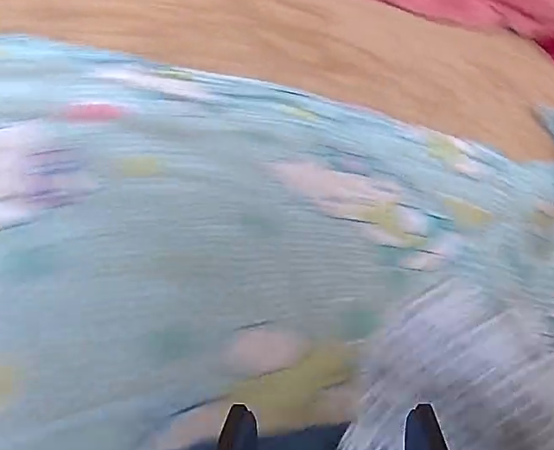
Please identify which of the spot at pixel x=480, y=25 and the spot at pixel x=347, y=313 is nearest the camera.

spot at pixel x=347, y=313

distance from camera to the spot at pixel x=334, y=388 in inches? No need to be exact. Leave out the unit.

9

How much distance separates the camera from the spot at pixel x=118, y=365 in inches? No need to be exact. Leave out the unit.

8

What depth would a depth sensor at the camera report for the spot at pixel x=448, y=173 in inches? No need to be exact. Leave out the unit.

15

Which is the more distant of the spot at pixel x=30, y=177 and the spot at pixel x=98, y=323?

spot at pixel x=30, y=177

